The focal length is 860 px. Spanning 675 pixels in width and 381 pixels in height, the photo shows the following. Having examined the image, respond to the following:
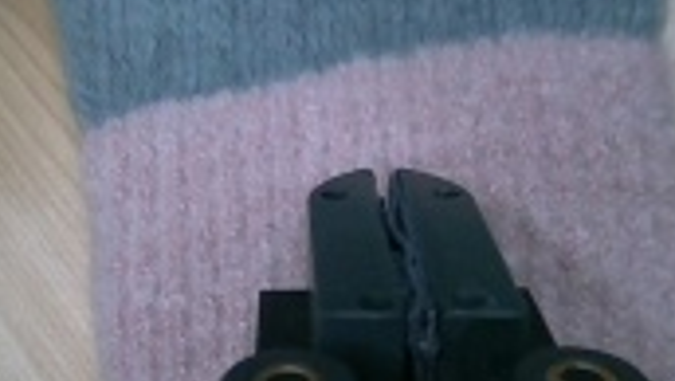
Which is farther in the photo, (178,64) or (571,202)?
(178,64)

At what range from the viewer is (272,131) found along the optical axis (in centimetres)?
13.1

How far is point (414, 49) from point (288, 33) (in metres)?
0.020

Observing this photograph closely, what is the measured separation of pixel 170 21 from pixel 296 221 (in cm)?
4.5

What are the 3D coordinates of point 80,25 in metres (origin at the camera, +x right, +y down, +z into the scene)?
(-0.042, -0.027, 0.137)

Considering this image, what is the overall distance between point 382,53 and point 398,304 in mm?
62

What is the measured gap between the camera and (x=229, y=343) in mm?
113

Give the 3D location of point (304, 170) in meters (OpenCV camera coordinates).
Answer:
(-0.005, -0.003, 0.115)

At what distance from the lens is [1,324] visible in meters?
0.134

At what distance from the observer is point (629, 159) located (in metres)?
0.121

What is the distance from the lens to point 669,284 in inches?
4.62

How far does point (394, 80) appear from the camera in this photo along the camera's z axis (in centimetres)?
12.5

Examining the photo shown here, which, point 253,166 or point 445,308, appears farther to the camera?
point 253,166

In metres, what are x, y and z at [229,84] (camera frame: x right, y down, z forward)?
(-0.017, -0.017, 0.133)

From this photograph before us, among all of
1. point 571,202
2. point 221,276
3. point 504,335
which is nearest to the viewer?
point 504,335

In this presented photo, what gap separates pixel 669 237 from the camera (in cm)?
11.9

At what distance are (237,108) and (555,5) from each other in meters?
0.050

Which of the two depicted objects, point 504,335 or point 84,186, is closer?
point 504,335

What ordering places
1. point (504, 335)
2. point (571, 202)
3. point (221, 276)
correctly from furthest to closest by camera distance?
1. point (221, 276)
2. point (571, 202)
3. point (504, 335)

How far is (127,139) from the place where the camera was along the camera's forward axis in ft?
0.441

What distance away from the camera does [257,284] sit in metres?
0.109

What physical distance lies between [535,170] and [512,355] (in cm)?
3.4

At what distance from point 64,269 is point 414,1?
0.069m
